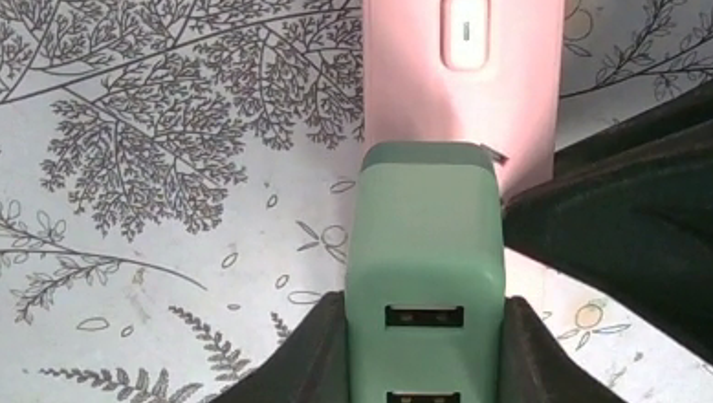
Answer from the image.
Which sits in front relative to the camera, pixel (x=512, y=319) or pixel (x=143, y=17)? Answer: pixel (x=512, y=319)
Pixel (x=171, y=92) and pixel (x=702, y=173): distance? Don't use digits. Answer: thirteen centimetres
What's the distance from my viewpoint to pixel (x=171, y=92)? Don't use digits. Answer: twenty centimetres
